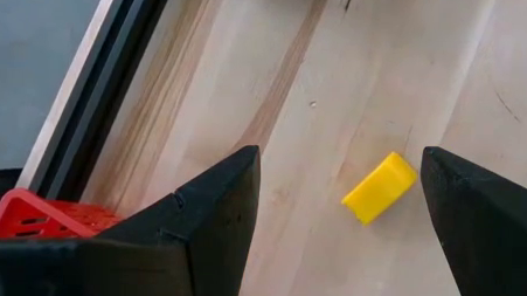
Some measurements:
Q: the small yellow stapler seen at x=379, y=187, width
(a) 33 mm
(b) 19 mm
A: b
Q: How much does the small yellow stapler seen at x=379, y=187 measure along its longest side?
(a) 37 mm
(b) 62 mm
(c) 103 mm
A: a
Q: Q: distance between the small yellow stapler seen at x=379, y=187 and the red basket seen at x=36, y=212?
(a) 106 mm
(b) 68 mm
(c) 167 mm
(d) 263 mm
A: c
